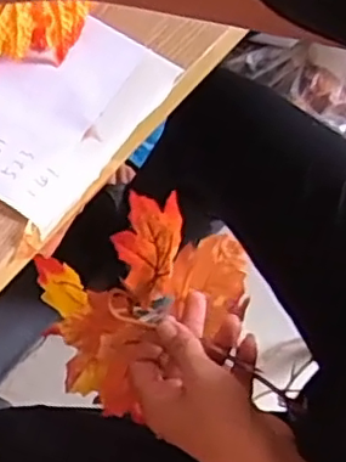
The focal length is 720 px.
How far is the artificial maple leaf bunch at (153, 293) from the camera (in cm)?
53.5
